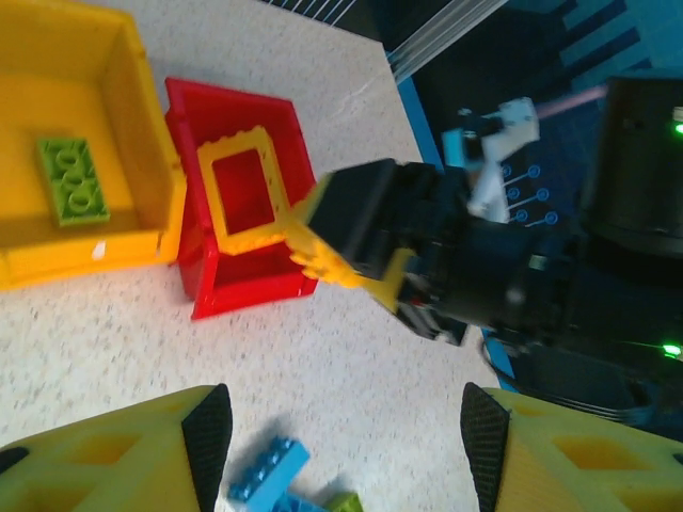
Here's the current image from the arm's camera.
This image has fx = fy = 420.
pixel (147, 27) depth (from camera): 0.401 m.
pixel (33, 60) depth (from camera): 0.298 m.
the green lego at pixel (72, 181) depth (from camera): 0.298 m.
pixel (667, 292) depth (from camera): 0.161 m.
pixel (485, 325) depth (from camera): 0.207 m.
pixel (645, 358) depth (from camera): 0.166 m.
